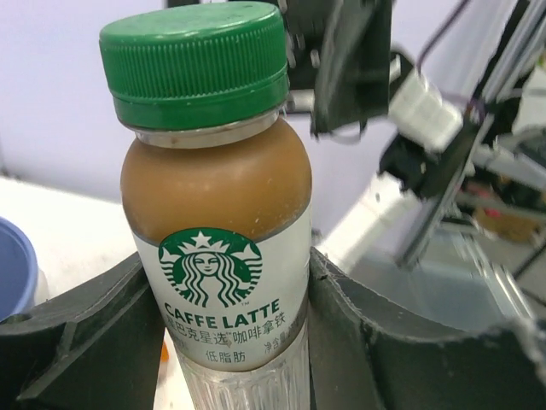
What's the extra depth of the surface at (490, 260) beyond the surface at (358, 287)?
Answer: by 92.4 centimetres
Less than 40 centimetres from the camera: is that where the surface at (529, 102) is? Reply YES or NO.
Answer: NO.
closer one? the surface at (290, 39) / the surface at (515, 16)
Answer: Pretty sure it's the surface at (290, 39).
